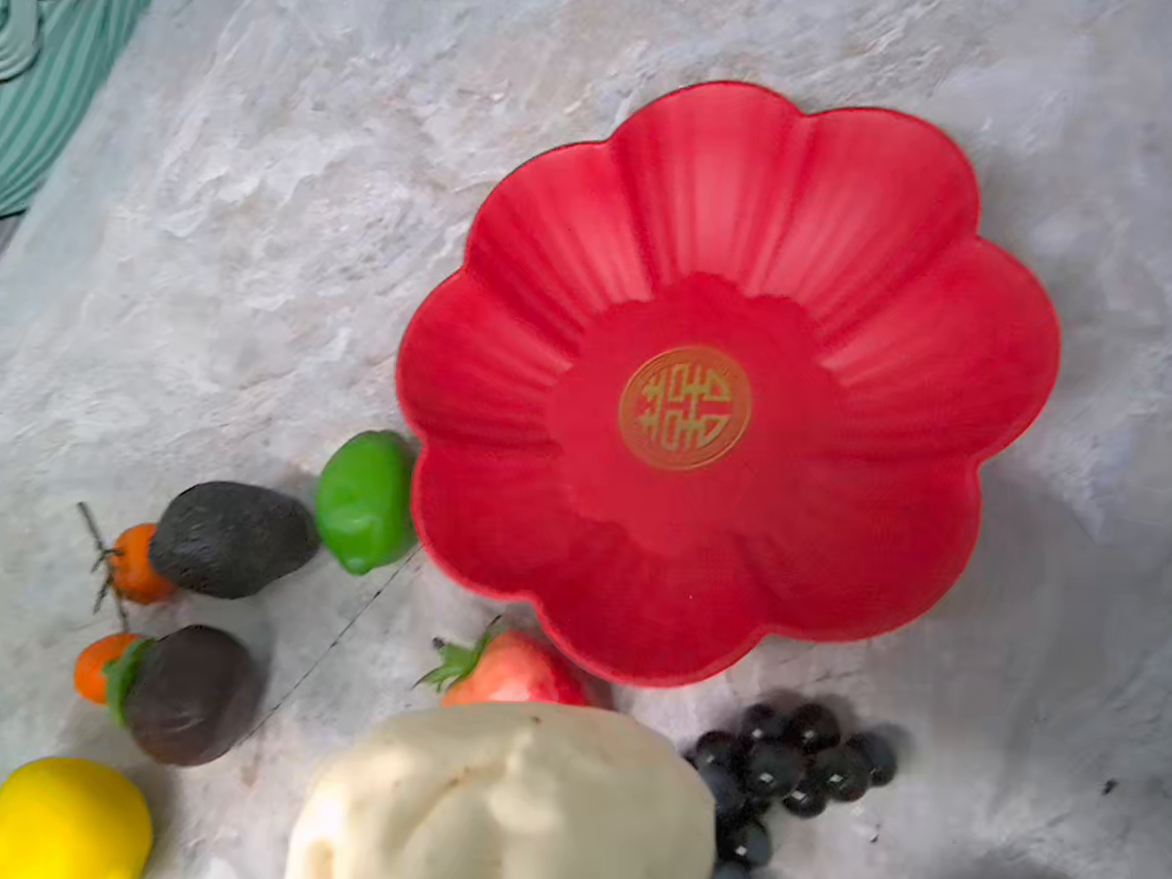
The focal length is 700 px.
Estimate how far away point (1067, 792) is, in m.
0.24
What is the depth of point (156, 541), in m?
0.34
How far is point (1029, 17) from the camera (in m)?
0.33
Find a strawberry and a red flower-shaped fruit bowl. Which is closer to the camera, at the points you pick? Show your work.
Strawberry: pixel (507, 669), depth ≈ 26.9 cm
Red flower-shaped fruit bowl: pixel (727, 359), depth ≈ 32.7 cm
Compare the depths: 26.9 < 32.7
Closer to the camera: strawberry
